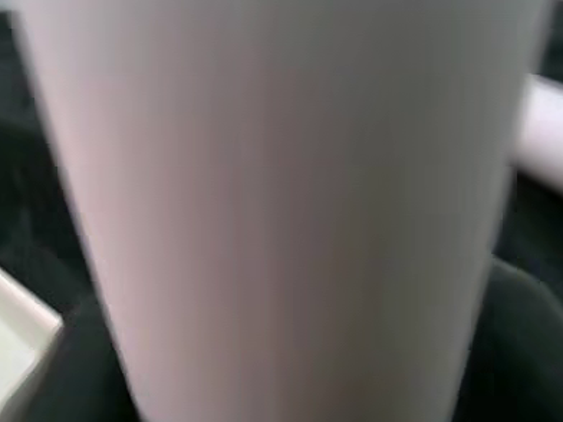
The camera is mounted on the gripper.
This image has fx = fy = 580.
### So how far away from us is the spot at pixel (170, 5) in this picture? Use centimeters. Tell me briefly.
Looks like 4.4 centimetres.

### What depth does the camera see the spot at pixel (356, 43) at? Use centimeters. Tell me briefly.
Maybe 4.6 centimetres.

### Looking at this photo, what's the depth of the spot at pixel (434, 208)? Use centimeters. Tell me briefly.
Roughly 5.4 centimetres from the viewpoint.

